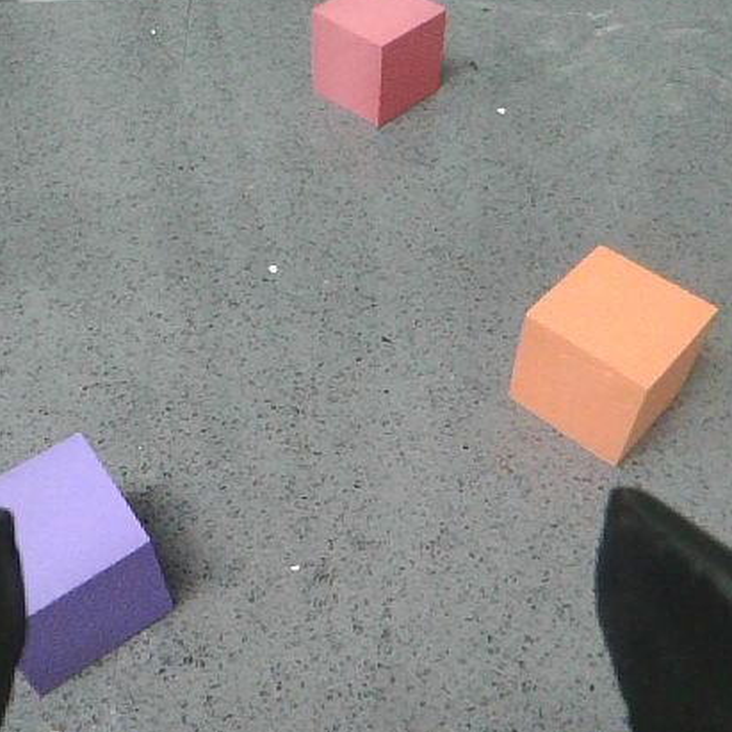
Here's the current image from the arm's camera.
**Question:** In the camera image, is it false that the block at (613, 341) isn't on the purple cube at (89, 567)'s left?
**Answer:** no

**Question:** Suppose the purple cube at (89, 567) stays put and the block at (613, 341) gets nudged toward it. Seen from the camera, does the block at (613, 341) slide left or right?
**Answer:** left

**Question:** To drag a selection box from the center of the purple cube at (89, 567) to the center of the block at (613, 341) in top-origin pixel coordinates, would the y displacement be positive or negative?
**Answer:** negative

